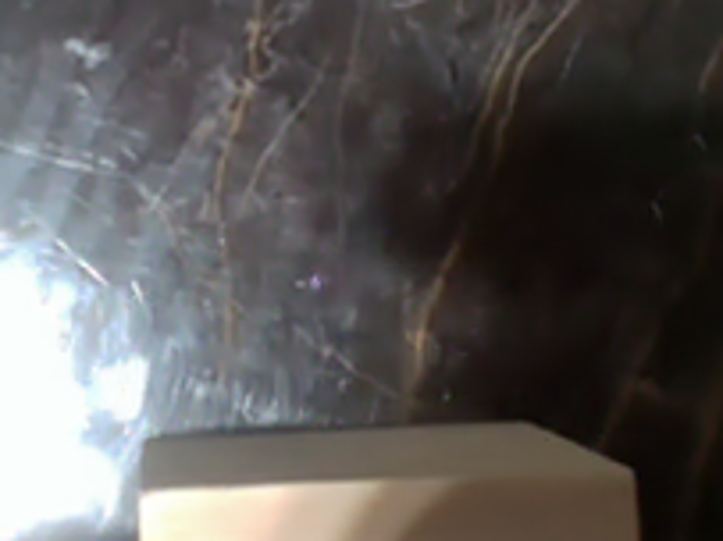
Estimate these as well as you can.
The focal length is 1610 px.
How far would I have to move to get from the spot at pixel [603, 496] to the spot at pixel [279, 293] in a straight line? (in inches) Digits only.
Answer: 2.8
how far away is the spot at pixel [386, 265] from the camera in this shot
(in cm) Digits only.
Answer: 25.7
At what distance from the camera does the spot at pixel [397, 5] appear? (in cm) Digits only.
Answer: 25.7
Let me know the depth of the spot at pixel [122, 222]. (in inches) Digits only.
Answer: 9.9
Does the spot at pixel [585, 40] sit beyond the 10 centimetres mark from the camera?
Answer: Yep
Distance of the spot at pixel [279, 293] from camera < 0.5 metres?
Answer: Yep
